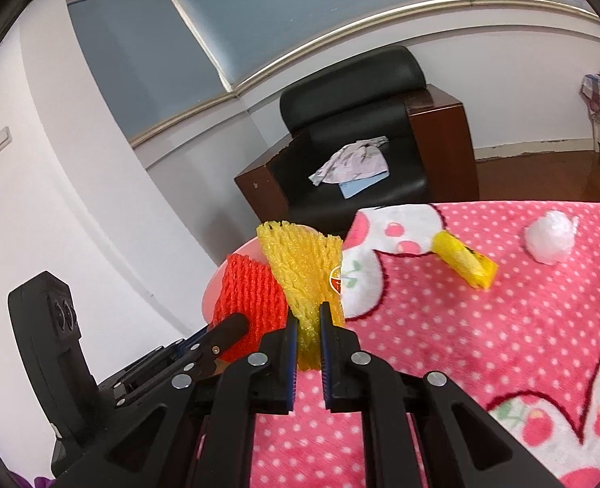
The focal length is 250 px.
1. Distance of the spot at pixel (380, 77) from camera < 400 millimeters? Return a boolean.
false
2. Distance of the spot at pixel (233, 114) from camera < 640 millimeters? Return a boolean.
false
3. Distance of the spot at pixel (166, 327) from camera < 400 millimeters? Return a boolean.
false
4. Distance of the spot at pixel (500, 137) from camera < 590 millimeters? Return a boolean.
false
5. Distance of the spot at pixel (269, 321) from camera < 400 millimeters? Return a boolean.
true
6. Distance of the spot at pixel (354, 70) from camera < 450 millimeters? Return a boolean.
false
